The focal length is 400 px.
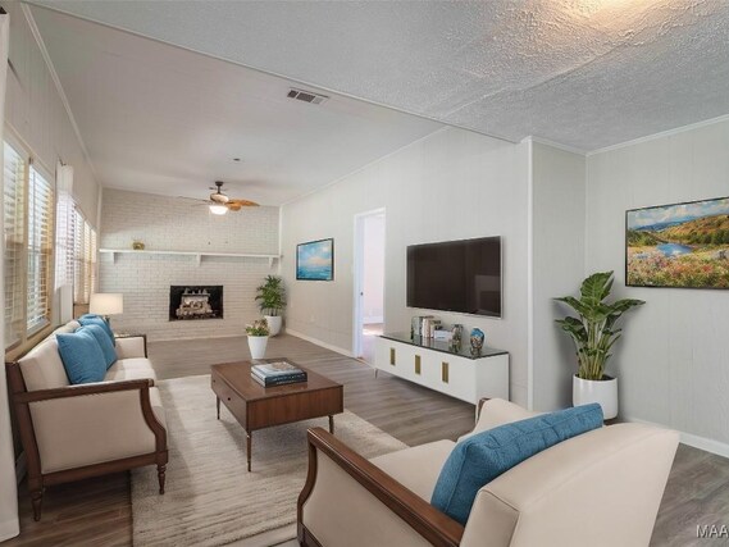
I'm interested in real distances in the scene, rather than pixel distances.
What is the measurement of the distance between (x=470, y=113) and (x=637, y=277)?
2021 mm

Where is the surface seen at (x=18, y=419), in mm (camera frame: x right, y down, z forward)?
(-1715, 725, 2027)

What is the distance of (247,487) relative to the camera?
2400 mm

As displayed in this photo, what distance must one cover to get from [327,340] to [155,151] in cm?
380

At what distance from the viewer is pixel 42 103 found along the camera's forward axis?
303 cm

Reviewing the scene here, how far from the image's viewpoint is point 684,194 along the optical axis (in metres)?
3.17

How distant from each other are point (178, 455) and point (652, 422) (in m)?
3.75

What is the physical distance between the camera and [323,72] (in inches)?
96.3

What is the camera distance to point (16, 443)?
2406 mm

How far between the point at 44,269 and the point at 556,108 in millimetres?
4152

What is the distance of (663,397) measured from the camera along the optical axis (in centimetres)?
330

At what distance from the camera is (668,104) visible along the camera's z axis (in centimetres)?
277

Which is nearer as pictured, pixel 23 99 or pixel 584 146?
pixel 23 99

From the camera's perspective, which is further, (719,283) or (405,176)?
(405,176)

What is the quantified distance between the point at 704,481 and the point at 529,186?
241 cm

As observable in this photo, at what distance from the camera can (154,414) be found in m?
2.37

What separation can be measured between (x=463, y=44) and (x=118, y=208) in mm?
7676

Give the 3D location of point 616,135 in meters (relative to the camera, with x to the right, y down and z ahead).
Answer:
(2.12, -1.16, 3.38)

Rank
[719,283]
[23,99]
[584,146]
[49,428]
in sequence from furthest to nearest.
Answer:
[584,146]
[719,283]
[23,99]
[49,428]

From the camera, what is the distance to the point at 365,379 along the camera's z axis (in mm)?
4836

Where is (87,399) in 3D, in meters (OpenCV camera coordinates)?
(-1.46, 0.66, 2.16)

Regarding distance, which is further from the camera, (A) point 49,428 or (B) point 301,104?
(B) point 301,104

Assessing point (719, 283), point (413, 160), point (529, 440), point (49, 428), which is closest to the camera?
point (529, 440)
